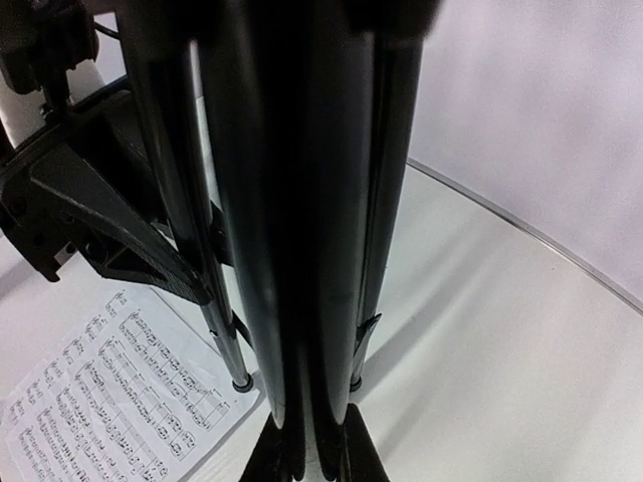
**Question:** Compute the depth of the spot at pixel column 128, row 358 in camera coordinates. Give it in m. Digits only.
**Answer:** 0.332

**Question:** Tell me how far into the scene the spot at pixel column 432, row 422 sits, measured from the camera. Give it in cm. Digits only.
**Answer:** 26.1

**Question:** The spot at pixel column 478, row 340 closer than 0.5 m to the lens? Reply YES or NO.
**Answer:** YES.

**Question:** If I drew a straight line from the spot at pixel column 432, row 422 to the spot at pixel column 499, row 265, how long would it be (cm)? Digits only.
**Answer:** 18.7

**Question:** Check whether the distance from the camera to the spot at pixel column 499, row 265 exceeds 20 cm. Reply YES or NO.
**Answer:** YES.

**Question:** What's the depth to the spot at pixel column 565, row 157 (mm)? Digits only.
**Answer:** 300

